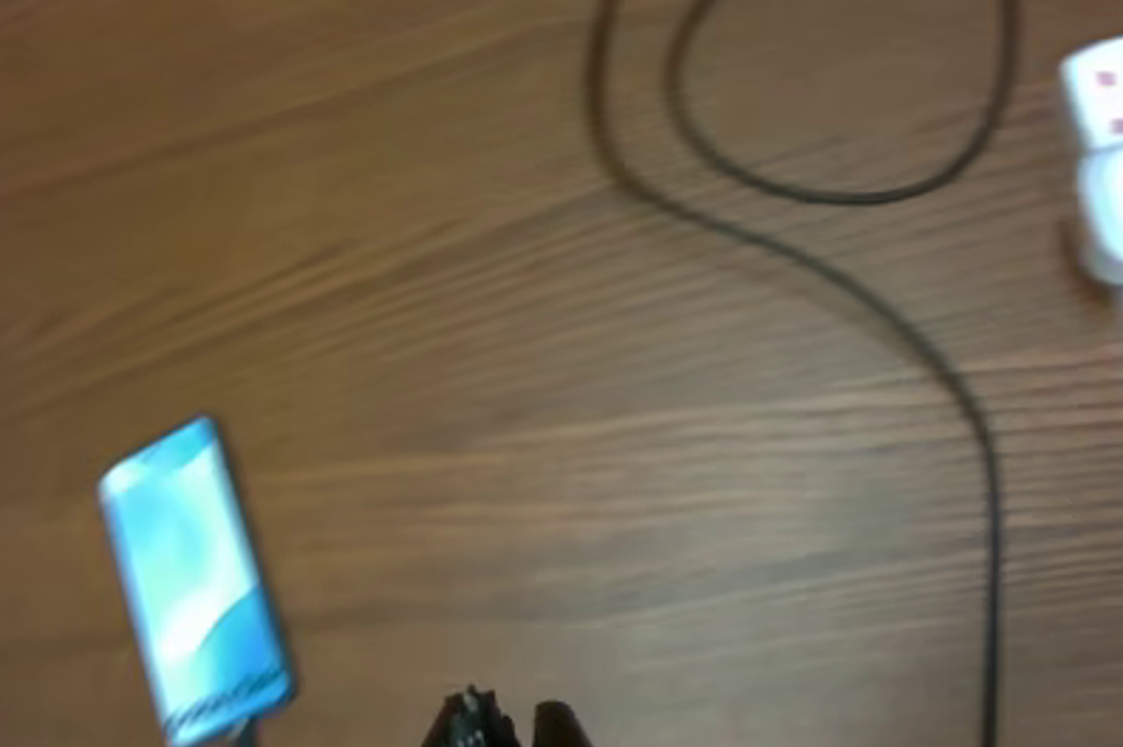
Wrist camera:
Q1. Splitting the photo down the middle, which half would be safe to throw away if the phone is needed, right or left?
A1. Right.

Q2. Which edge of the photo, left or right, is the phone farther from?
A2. Right.

